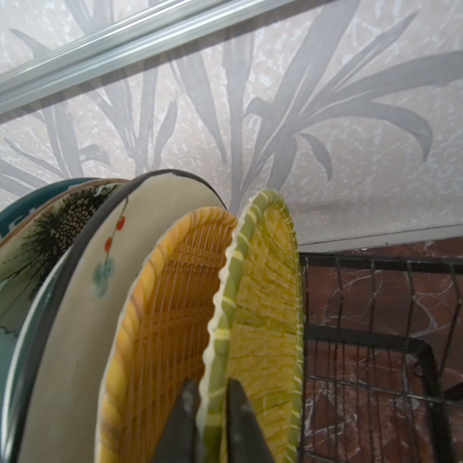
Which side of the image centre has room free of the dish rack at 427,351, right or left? Left
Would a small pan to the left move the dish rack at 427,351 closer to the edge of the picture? Yes
